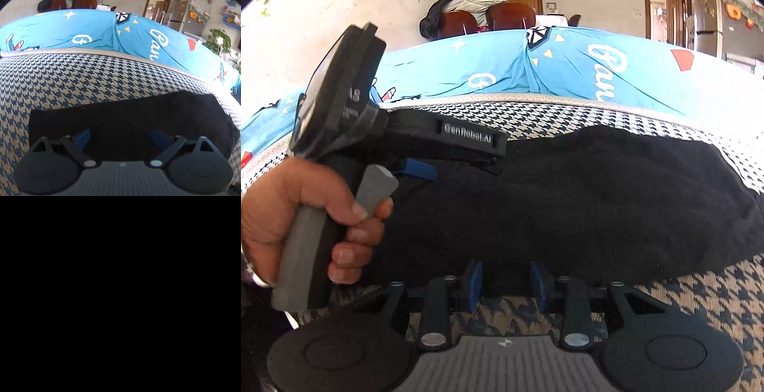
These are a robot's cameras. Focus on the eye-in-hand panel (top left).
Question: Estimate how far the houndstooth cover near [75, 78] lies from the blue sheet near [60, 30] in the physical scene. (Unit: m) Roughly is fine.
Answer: Around 0.27 m, point to point.

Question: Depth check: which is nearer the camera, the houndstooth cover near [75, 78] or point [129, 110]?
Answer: point [129, 110]

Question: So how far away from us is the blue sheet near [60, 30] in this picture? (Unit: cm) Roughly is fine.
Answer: The depth is 31 cm.

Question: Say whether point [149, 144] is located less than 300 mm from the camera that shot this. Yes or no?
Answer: yes

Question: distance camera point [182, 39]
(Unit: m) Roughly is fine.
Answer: That's 0.38 m.

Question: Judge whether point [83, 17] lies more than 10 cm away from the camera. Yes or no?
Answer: yes

